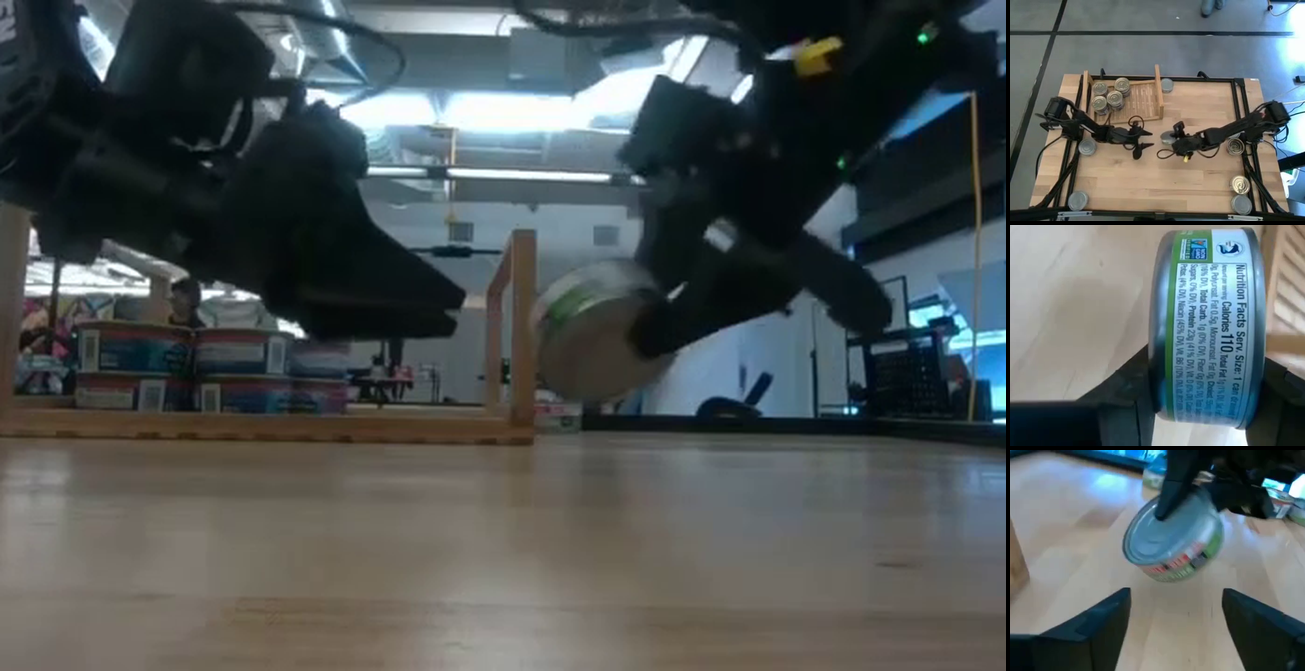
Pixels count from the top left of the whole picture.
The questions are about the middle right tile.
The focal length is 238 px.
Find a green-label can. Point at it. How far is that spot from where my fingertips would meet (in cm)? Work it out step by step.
Where the fingertips would meet: pixel (1189, 355), depth ≈ 10.9 cm
Green-label can: pixel (1208, 322), depth ≈ 7.7 cm
Forward = object depth - fingertip depth = 7.7 - 10.9 = -3.2 cm
Right of the fingertips ≈ 0.3 cm
Down from the fingertips ≈ -1.6 cm
Distance = √(forward² + right² + down²) = √((-3.2)² + 0.3² + (-1.6)²) = 3.6 cm
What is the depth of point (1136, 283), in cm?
17.2
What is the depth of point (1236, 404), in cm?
8.0
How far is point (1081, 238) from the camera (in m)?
0.148
